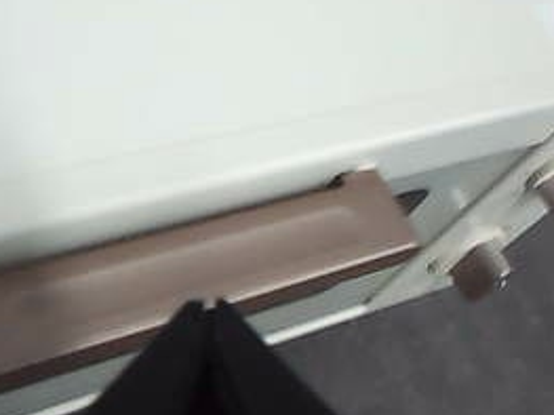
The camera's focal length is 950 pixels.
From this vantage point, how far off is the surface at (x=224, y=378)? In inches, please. About 4.3 in
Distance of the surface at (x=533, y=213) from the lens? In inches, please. About 16.0 in
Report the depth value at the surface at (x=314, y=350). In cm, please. About 46.4 cm
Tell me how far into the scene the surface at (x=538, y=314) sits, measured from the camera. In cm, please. About 52.6 cm
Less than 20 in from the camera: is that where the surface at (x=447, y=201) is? Yep
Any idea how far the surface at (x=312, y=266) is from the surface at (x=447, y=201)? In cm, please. About 11.8 cm
